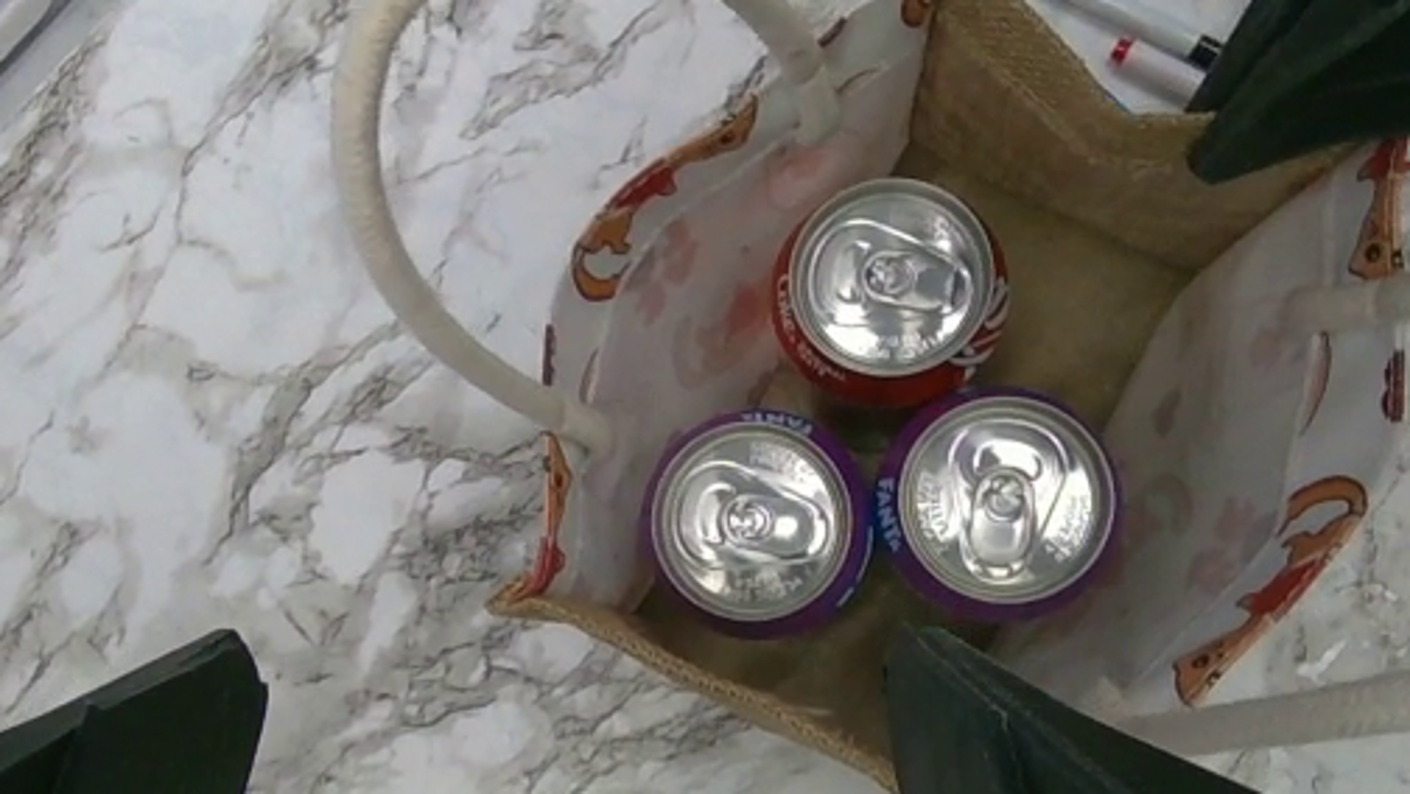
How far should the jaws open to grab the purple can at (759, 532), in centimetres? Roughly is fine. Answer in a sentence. The width across the purple can at (759, 532) works out to 6 cm.
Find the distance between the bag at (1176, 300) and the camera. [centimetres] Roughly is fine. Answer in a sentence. The bag at (1176, 300) lies at roughly 37 cm from the camera.
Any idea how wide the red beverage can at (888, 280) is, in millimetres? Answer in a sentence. From the image, the width of the red beverage can at (888, 280) is estimated at 60 mm.
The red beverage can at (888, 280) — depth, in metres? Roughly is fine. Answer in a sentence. The red beverage can at (888, 280) sits 0.29 m from the camera.
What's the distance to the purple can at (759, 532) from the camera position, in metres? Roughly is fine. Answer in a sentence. Seen from the camera, the purple can at (759, 532) lies at a depth of 0.29 m.
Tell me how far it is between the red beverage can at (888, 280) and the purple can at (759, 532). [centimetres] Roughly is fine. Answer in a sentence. Measured point to point, the red beverage can at (888, 280) and the purple can at (759, 532) are 8 cm apart.
